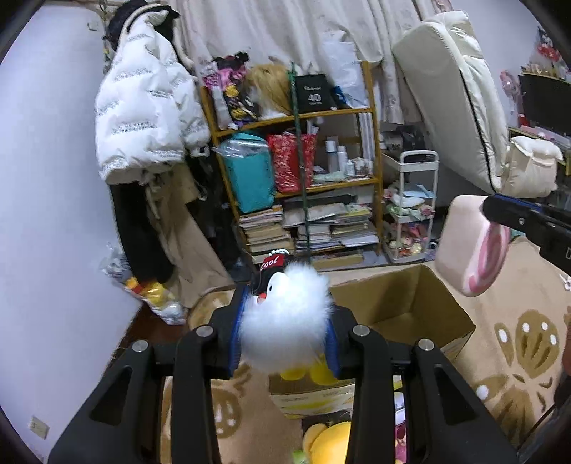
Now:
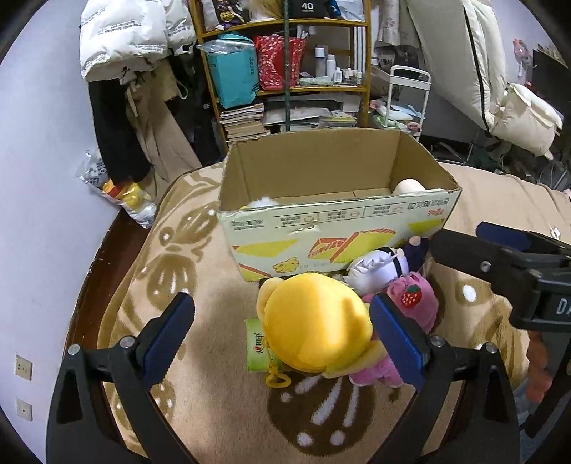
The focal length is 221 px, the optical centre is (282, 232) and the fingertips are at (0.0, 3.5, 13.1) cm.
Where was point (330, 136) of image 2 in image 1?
[358, 287]
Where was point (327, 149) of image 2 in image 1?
[354, 297]
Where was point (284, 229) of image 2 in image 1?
[324, 397]
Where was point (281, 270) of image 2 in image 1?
[319, 412]
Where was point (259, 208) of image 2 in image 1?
[305, 392]
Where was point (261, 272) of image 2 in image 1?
[303, 415]
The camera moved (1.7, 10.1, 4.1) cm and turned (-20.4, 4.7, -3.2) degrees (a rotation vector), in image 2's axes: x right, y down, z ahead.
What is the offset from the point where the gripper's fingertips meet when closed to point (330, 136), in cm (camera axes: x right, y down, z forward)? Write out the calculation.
Match in image 1: (358, 287)
Lens distortion: too large to triangulate
Estimated depth ≈ 26.9 cm
Right of the camera ≈ 6.4 cm
Down from the camera ≈ -12.8 cm
Offset = (right, down, depth) − fingertips = (6.4, -12.8, 26.9) − (0.0, 3.5, 13.1) = (6.4, -16.3, 13.8) cm
Between the fingers? no
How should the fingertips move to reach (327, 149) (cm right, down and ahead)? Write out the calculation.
Match in image 1: (354, 297)
Lens distortion: too large to triangulate
Estimated depth ≈ 28.3 cm
Right of the camera ≈ 6.2 cm
Down from the camera ≈ -11.4 cm
Offset = (right, down, depth) − fingertips = (6.2, -11.4, 28.3) − (0.0, 3.5, 13.1) = (6.2, -14.9, 15.2) cm
Between the fingers? no
